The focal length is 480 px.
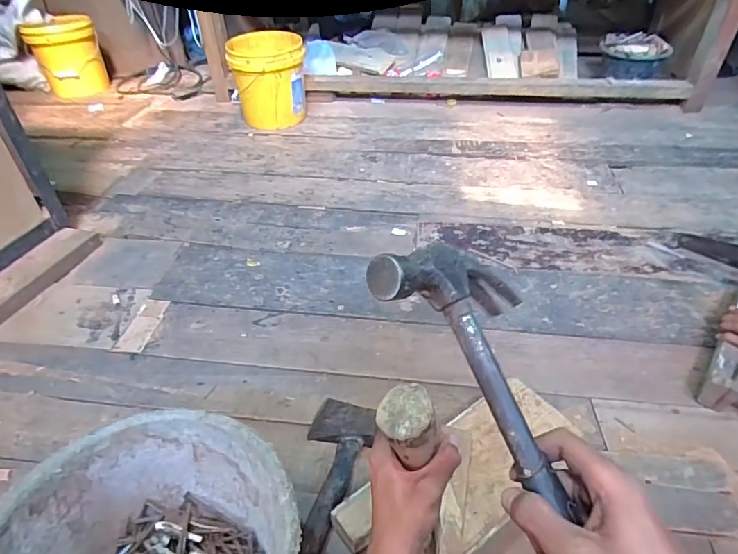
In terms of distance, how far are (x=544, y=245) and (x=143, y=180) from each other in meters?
1.11

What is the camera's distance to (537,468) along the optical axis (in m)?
0.28

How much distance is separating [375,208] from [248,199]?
34.9 cm

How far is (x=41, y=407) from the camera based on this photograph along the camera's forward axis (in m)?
0.77

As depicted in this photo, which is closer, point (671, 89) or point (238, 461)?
point (238, 461)

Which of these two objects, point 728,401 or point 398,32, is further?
point 398,32

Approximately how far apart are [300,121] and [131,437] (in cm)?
138.8

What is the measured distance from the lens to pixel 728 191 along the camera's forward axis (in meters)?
1.30

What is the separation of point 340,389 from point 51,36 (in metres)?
1.80

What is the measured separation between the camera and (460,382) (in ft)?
2.65

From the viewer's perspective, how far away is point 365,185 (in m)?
1.35

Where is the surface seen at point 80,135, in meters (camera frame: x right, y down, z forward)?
(-0.976, -0.478, 1.611)

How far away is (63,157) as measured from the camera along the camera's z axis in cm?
146.2

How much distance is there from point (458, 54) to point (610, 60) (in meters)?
0.59

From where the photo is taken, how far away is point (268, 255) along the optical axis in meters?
1.09

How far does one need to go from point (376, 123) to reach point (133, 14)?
106.0cm

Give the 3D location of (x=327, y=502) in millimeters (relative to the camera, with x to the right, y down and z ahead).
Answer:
(-56, 304, 642)

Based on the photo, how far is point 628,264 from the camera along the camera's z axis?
41.69 inches

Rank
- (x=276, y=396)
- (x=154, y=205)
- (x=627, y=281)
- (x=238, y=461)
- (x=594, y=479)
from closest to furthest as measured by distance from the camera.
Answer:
(x=594, y=479)
(x=238, y=461)
(x=276, y=396)
(x=627, y=281)
(x=154, y=205)

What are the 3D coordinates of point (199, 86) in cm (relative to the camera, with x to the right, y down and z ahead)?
(-68.5, -76.9, 192.2)

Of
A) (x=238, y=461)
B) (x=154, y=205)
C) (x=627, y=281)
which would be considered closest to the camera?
(x=238, y=461)

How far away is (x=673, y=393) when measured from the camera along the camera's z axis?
0.80 m

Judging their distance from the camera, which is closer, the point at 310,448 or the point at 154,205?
the point at 310,448
